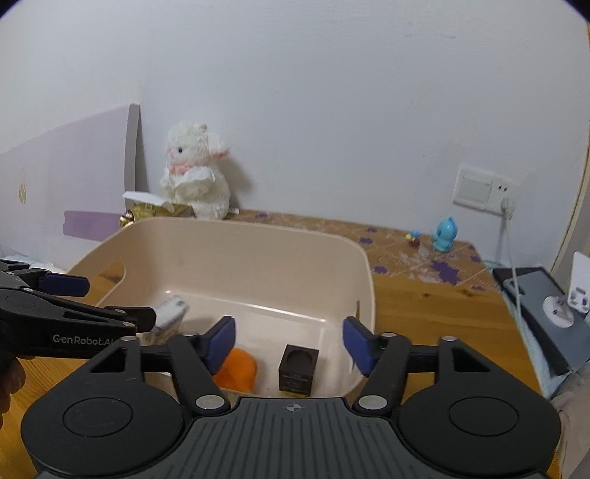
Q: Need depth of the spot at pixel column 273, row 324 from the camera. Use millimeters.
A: Approx. 343 millimeters.
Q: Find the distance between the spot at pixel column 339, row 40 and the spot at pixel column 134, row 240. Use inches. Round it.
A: Approx. 21 inches.
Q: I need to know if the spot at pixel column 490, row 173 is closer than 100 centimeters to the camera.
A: Yes.
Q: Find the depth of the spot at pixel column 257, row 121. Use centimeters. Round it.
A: Approx. 56 centimeters.
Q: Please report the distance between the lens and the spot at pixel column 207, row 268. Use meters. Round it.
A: Approx. 0.36 meters.
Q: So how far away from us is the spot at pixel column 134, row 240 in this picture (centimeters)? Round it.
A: Approx. 33 centimeters.
